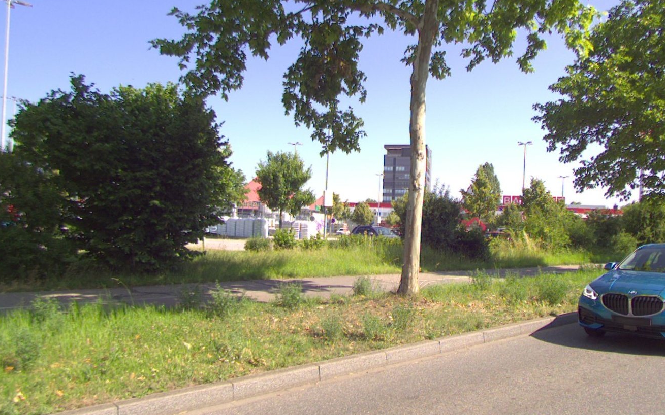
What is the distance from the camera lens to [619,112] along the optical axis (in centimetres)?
1807

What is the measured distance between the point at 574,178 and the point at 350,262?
11.2 m

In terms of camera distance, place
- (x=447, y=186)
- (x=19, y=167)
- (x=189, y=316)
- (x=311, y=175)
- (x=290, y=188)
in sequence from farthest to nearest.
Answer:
(x=311, y=175) → (x=290, y=188) → (x=447, y=186) → (x=19, y=167) → (x=189, y=316)

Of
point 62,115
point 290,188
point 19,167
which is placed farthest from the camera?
point 290,188

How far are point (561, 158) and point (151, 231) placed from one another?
16.5 meters

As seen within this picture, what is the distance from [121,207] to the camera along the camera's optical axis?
13.0m

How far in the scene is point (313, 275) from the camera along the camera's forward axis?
599 inches

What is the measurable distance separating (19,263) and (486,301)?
1013 centimetres

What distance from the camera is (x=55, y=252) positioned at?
11398 mm

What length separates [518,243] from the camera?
26873 mm

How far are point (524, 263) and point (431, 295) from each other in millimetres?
15010

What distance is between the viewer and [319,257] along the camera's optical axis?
17088 mm

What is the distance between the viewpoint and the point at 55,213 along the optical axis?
1152cm

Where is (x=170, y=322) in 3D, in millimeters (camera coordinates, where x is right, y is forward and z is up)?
(-2271, 7077, -1569)

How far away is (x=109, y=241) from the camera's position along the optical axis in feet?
42.9

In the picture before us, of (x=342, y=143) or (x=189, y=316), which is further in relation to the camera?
(x=342, y=143)

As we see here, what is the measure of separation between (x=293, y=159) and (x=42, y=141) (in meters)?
28.8

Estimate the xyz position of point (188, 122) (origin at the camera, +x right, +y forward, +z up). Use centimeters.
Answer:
(-351, 1262, 201)

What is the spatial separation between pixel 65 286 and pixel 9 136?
449cm

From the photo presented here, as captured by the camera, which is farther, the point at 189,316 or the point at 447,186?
the point at 447,186

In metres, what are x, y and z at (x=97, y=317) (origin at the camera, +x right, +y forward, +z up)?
(-3.15, 6.79, -1.44)

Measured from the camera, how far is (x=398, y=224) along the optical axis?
885 inches

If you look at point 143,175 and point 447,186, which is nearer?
point 143,175
